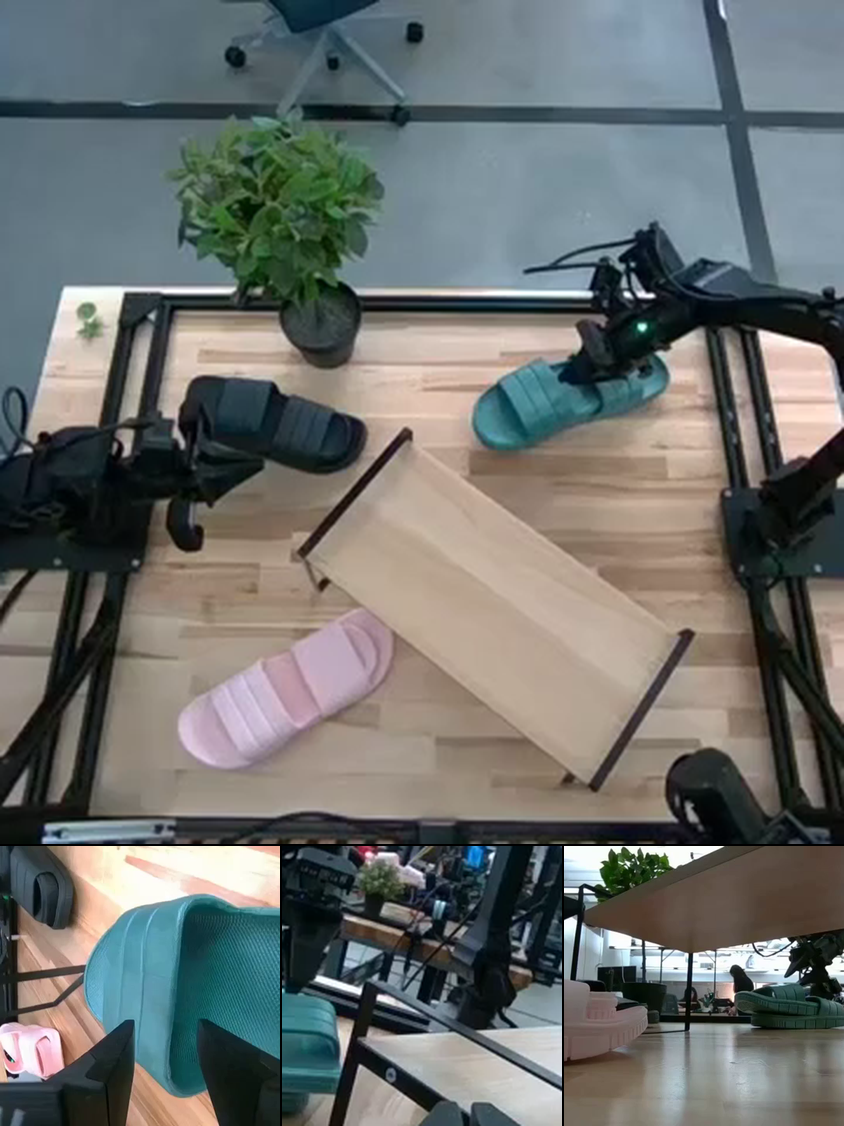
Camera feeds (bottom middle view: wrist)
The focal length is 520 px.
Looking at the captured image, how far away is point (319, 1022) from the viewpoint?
497 millimetres

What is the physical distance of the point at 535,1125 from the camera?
245 mm

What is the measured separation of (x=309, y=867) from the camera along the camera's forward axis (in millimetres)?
538

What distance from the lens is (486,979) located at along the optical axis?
2.513ft

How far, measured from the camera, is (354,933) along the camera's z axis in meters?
1.833

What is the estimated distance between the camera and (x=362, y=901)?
2.064 metres

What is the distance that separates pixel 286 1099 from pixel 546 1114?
0.927 feet

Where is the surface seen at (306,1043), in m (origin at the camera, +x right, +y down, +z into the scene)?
(-0.107, 0.054, 0.482)

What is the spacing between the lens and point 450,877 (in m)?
1.911

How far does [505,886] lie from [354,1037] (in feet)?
1.622

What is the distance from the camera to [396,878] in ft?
6.786

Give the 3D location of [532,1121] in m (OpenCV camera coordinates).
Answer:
(0.054, 0.067, 0.248)

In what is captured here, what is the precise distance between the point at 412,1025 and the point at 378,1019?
0.172 ft

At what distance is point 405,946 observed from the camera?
1798mm

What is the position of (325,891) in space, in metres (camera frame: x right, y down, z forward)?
(-0.099, -0.097, 0.549)

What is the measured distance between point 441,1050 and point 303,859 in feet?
1.022
